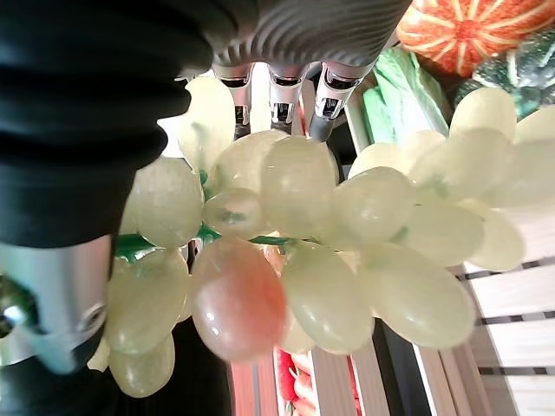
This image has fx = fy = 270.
Estimate the camera's range to pixel 116,43. Round it. Say it as you would aloud.
=> two inches
Is pixel 227,35 or pixel 251,225 the nearer one?
=> pixel 227,35
Of the two, pixel 144,117 and pixel 532,191, which one is farther back?
=> pixel 532,191
Say the depth of pixel 88,254. Round it. Say it as you would aloud.
=> three inches
How far apart are pixel 22,277 and pixel 144,117 in real space, point to point? Round it. Say it as you would aloud.
=> two inches
Distance, pixel 227,35 to pixel 251,225? Round it. Say it as you would aloud.
=> two inches
